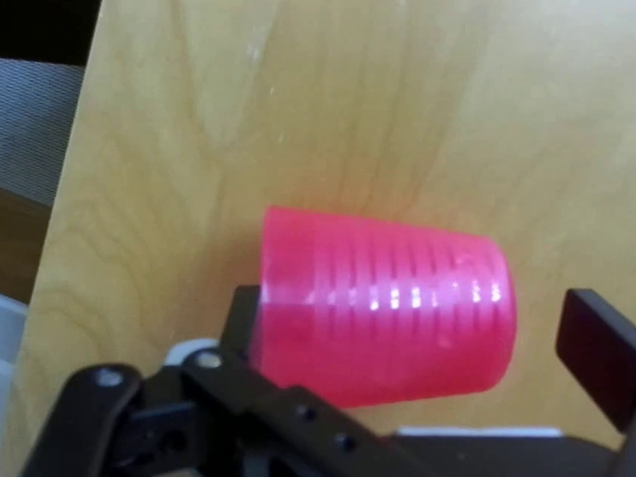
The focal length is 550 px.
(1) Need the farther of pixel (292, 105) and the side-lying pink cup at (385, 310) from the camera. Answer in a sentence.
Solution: Looking at pixel (292, 105) and the side-lying pink cup at (385, 310), the one further back is pixel (292, 105).
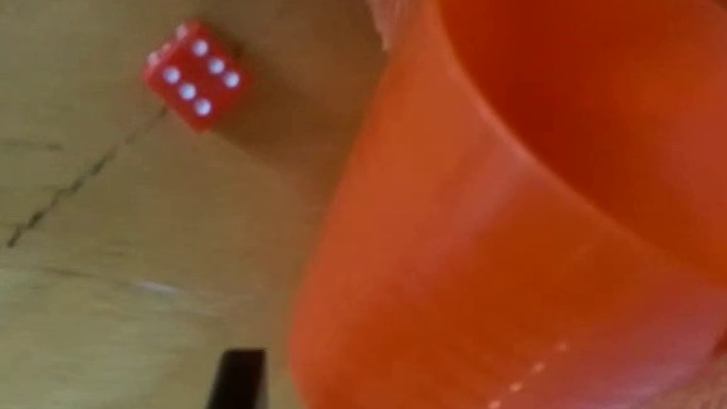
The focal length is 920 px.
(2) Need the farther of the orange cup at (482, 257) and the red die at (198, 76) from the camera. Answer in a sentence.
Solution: Looking at the orange cup at (482, 257) and the red die at (198, 76), the one further back is the red die.
